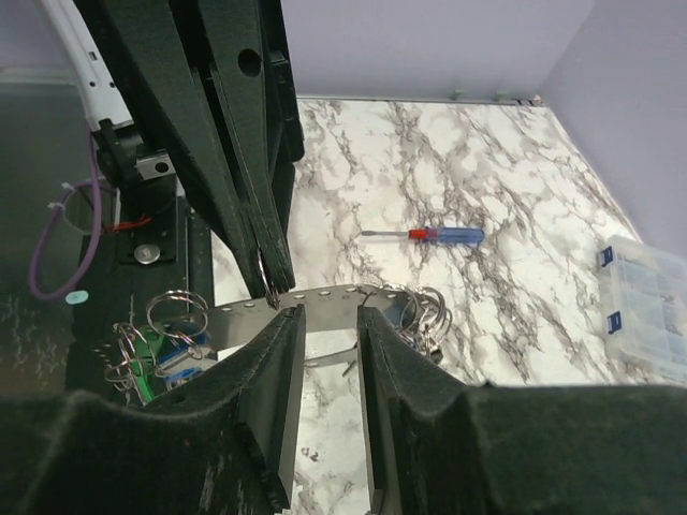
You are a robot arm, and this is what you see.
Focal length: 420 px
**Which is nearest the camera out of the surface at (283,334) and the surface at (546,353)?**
Between the surface at (283,334) and the surface at (546,353), the one that comes first in depth is the surface at (283,334).

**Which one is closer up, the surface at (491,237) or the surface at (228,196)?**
Between the surface at (491,237) and the surface at (228,196), the one more in the foreground is the surface at (228,196).

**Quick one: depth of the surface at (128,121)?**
The range from the camera to the surface at (128,121) is 44.3 centimetres.

